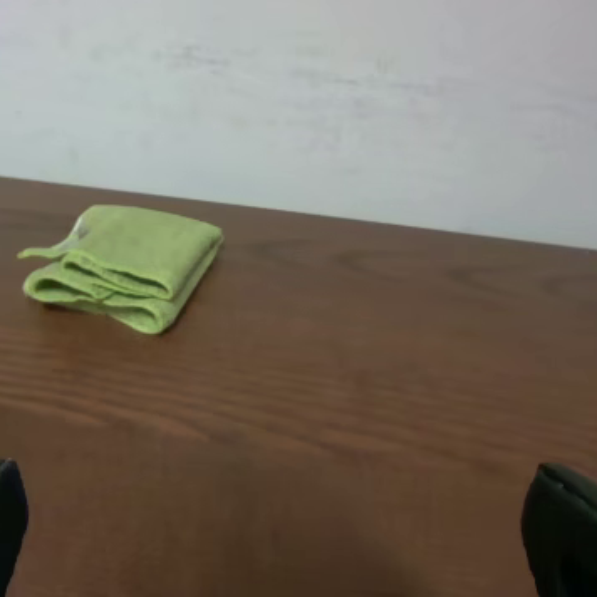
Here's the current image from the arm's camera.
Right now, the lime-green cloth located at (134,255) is 0.350 meters from the gripper tips.
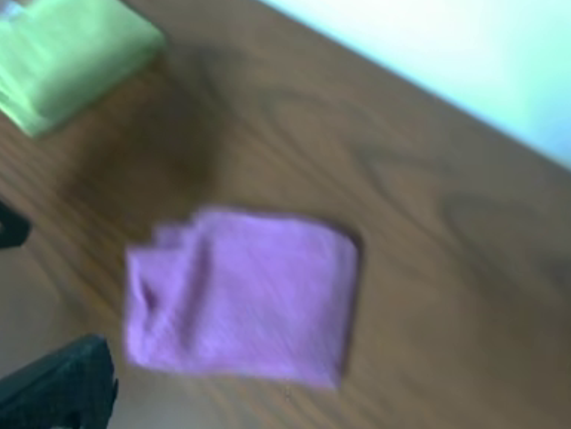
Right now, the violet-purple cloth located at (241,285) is 0.260 meters from the gripper tips.
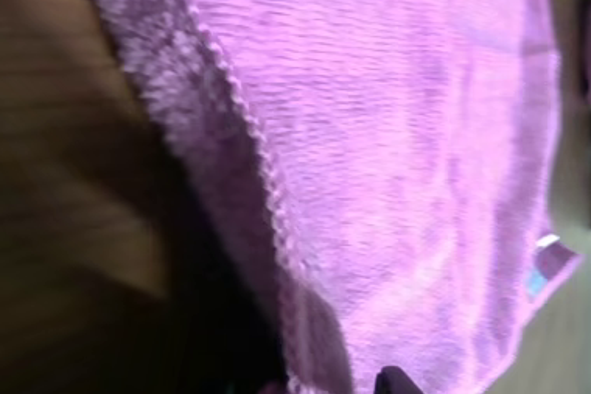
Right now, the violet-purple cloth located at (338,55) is 0.089 meters from the gripper tips.
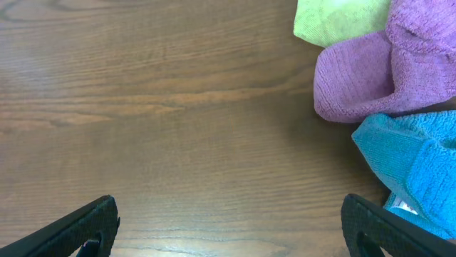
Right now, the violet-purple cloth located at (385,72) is 0.269 meters from the gripper tips.
